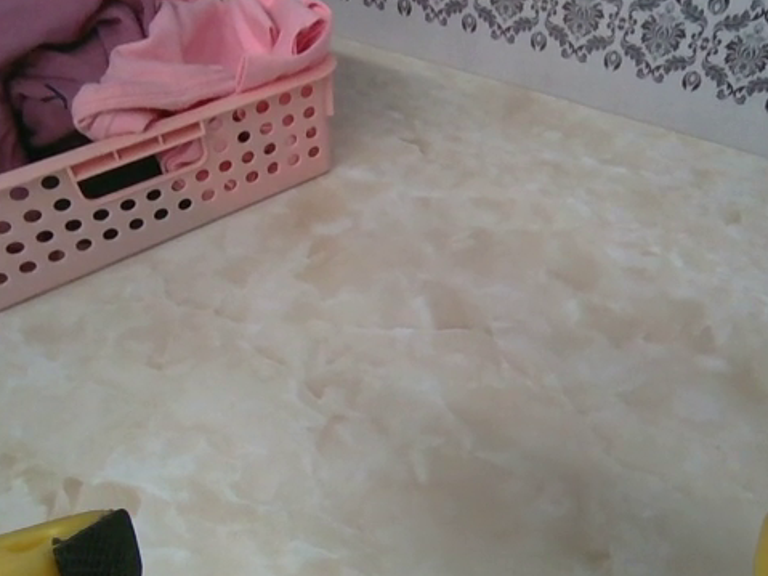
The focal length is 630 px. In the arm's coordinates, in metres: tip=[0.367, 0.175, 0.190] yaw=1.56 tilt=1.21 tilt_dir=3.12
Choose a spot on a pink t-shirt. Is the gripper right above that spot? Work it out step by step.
Pink t-shirt: at (206, 47)
Where the gripper would land: below the picture
Offset right in the picture ≈ -0.135 m
Offset up in the picture ≈ 0.322 m
Picture right, in the arm's axes = (cos(yaw), sin(yaw)) = (cos(1.56), sin(1.56)) = (0.011, 1.000)
Picture up, in the arm's axes = (-sin(yaw), cos(yaw)) = (-1.000, 0.011)
Move = offset right × picture right + offset up × picture up = -0.135 × (0.011, 1.000) + 0.322 × (-1.000, 0.011) = (-0.323, -0.131) m
Goal = tip + move = (0.367, 0.175) + (-0.323, -0.131) = (0.044, 0.044) m
Distance to move = √((-0.323)² + (-0.131)²) = 0.349 m
Lined up (within 0.02 m)? 0.349 ≥ 0.02, so no
